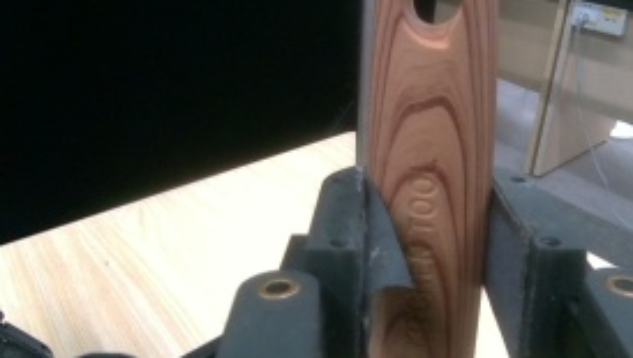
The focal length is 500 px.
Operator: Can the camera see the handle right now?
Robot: yes
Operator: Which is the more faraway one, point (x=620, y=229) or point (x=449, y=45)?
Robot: point (x=620, y=229)
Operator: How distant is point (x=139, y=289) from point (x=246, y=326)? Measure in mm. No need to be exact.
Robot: 456
